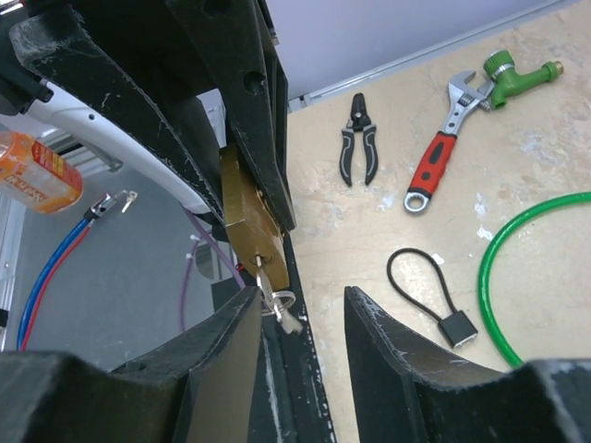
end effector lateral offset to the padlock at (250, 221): 0.8 inches to the left
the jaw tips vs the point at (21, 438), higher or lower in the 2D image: higher
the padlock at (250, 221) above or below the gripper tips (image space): above
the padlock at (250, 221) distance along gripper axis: 1.0 inches
